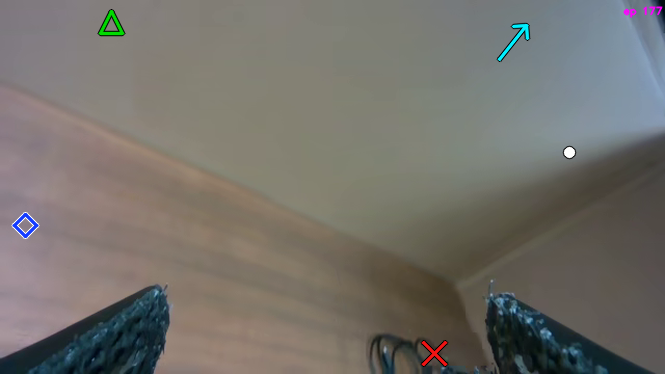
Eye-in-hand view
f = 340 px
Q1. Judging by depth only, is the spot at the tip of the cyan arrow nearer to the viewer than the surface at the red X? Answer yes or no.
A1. yes

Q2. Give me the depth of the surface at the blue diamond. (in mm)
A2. 431

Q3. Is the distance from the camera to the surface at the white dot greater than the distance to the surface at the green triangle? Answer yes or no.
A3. yes

